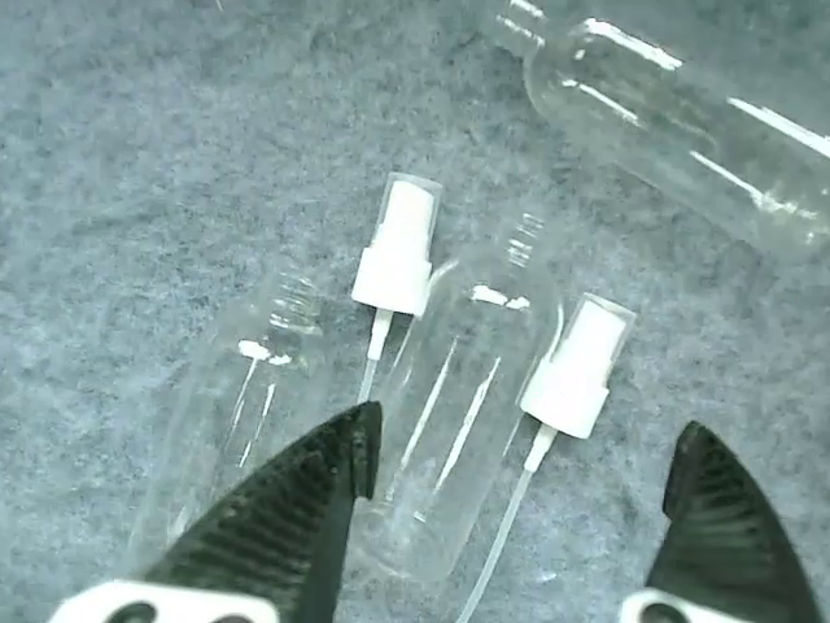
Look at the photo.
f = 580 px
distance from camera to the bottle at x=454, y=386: 192 mm
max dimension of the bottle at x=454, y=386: 127 mm
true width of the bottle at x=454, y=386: 45 mm
